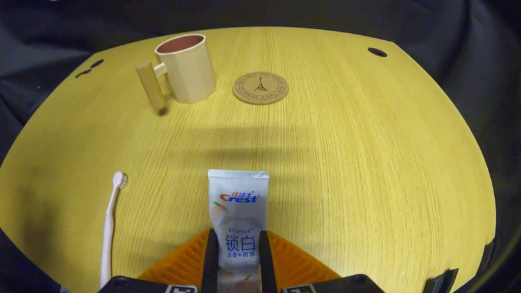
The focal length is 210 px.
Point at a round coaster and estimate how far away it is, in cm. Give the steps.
Pixel: (259, 87)
Endpoints: (232, 88), (288, 88)
Size in pixels = 288 - 232 = 56 px
Physical size ≈ 8.8 cm
Depth = focal length · physical size / size in pixels = 210 · 8.8 / 56 = 33.0 cm
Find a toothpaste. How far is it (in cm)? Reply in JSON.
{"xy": [239, 187], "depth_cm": 14.3}
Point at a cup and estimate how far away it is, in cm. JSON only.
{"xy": [182, 56], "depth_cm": 24.4}
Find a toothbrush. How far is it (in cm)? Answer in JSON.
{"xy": [120, 179], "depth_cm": 22.2}
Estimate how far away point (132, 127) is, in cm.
29.5
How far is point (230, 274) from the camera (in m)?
0.11
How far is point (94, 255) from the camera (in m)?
0.17
